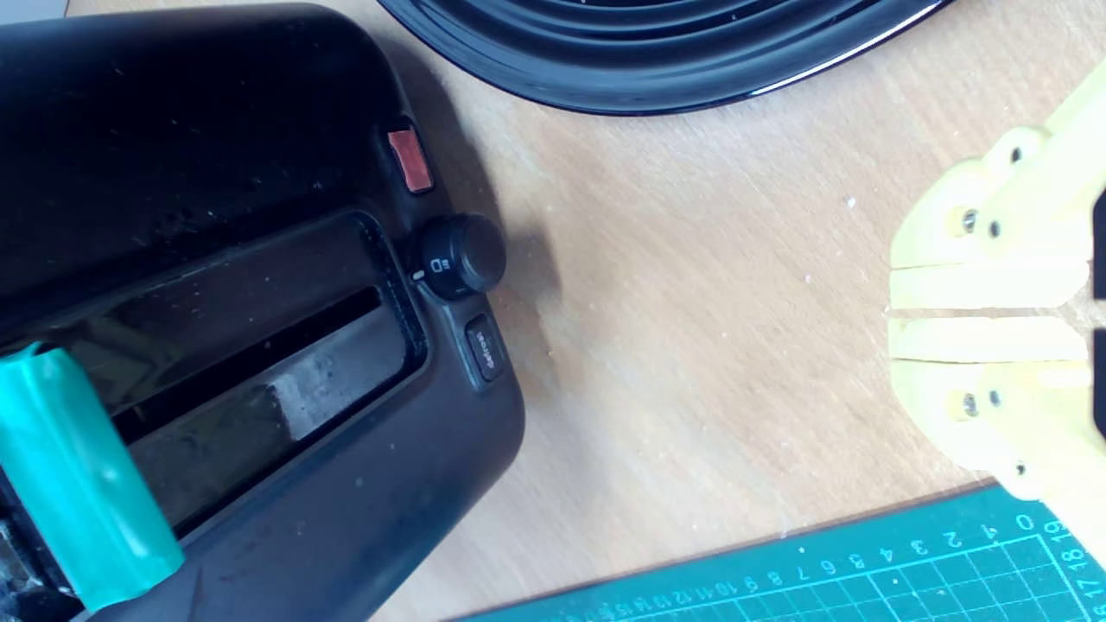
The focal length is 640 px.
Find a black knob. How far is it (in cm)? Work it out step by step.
Pixel: (462, 249)
Edge pixels: (422, 263), (504, 248)
Size in pixels = √((504 - 422)² + (263 - 248)²) = 83 px
True size ≈ 3.8 cm
Depth = focal length × true size / size in pixels = 640 × 3.8 / 83 = 29.3 cm
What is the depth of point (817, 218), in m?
0.253
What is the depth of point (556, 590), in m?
0.422
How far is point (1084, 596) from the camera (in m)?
0.248
